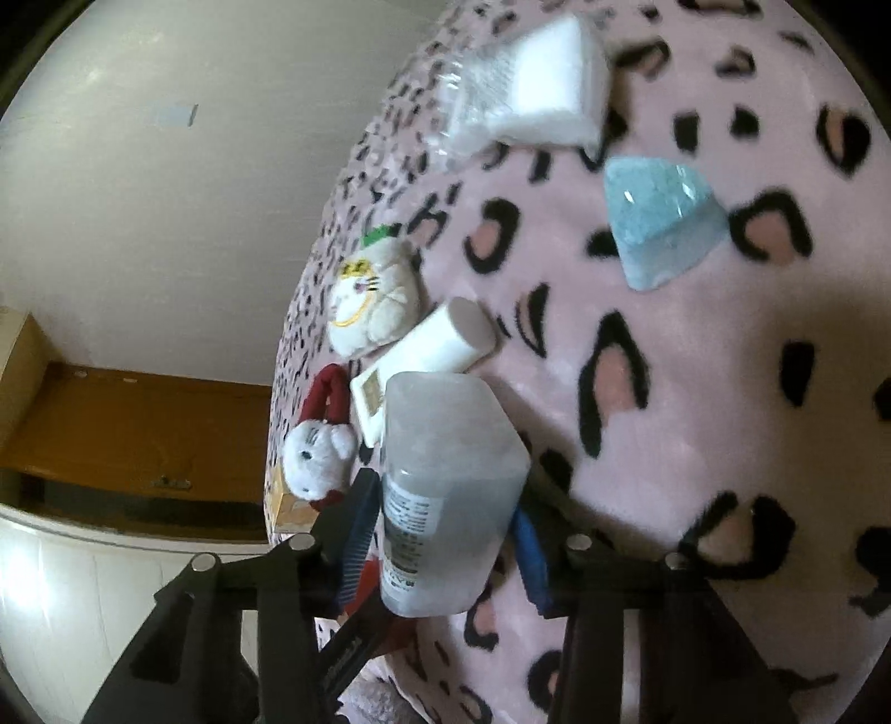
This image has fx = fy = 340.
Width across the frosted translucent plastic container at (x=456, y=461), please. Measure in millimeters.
35 millimeters
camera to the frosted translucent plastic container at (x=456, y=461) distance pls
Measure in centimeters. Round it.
8 centimeters
